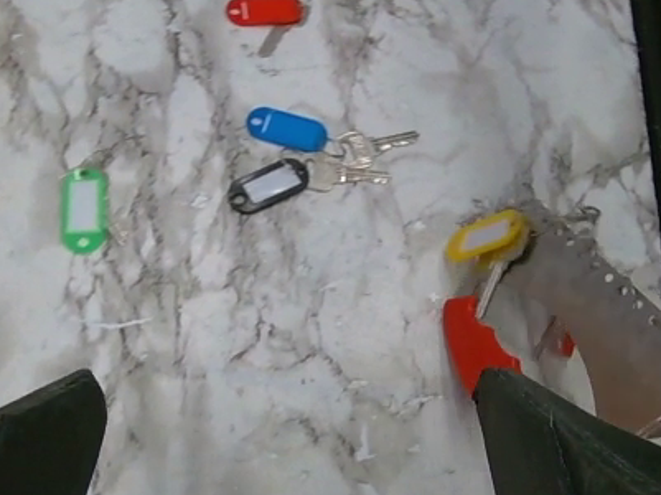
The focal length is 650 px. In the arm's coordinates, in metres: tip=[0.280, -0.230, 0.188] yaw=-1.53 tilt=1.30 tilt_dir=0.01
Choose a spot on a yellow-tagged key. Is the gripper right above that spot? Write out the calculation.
Yellow-tagged key: pixel (493, 236)
Going straight down, the gripper lands at: (263, 493)
Error right in the image ≈ 0.112 m
Error up in the image ≈ 0.123 m
Image right, in the arm's axes = (cos(yaw), sin(yaw)) = (cos(-1.53), sin(-1.53)) = (0.041, -0.999)
Image up, in the arm's axes = (-sin(yaw), cos(yaw)) = (0.999, 0.041)
Move = error right × image right + error up × image up = 0.112 × (0.041, -0.999) + 0.123 × (0.999, 0.041) = (0.127, -0.107) m
Target = tip + move = (0.280, -0.230) + (0.127, -0.107) = (0.407, -0.337) m
Length of the move = √(0.127² + (-0.107)²) = 0.166 m
Lined up (within 0.02 m)? 0.166 ≥ 0.02, so no
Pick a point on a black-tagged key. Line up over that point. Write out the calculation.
Black-tagged key: pixel (274, 183)
Going straight down, the gripper lands at: (263, 493)
Error right in the image ≈ 0.001 m
Error up in the image ≈ 0.164 m
Image right, in the arm's axes = (cos(yaw), sin(yaw)) = (cos(-1.53), sin(-1.53)) = (0.041, -0.999)
Image up, in the arm's axes = (-sin(yaw), cos(yaw)) = (0.999, 0.041)
Move = error right × image right + error up × image up = 0.001 × (0.041, -0.999) + 0.164 × (0.999, 0.041) = (0.164, 0.006) m
Target = tip + move = (0.280, -0.230) + (0.164, 0.006) = (0.444, -0.224) m
Length of the move = √(0.164² + 0.006²) = 0.164 m
Lined up before moving (within 0.02 m)? 0.164 ≥ 0.02, so no
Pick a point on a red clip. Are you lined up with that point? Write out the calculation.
Red clip: pixel (277, 7)
Going straight down, the gripper lands at: (263, 493)
Error right in the image ≈ 0.000 m
Error up in the image ≈ 0.292 m
Image right, in the arm's axes = (cos(yaw), sin(yaw)) = (cos(-1.53), sin(-1.53)) = (0.041, -0.999)
Image up, in the arm's axes = (-sin(yaw), cos(yaw)) = (0.999, 0.041)
Move = error right × image right + error up × image up = 0.000 × (0.041, -0.999) + 0.292 × (0.999, 0.041) = (0.292, 0.012) m
Target = tip + move = (0.280, -0.230) + (0.292, 0.012) = (0.572, -0.218) m
Length of the move = √(0.292² + 0.012²) = 0.292 m
Lined up (within 0.02 m)? 0.292 ≥ 0.02, so no
